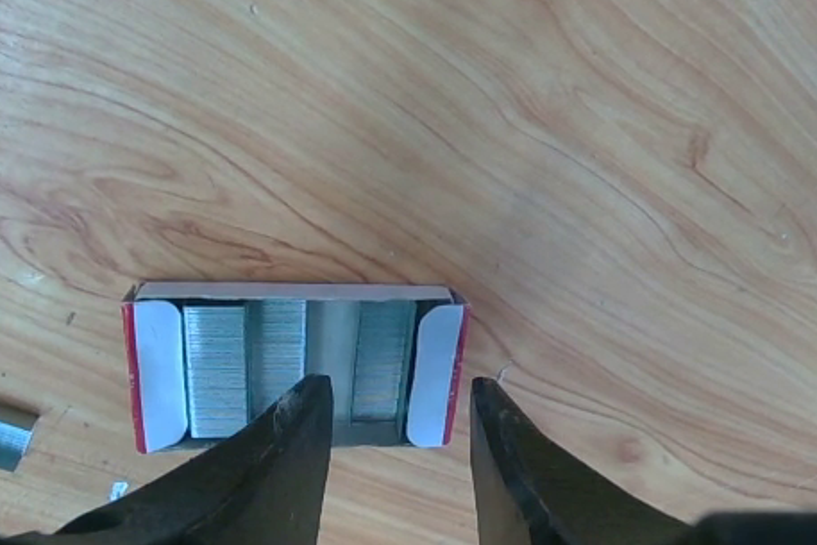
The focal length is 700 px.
TCP lateral offset to the box at (217, 349): 4 cm left.
the box at (217, 349) camera distance: 14 cm.
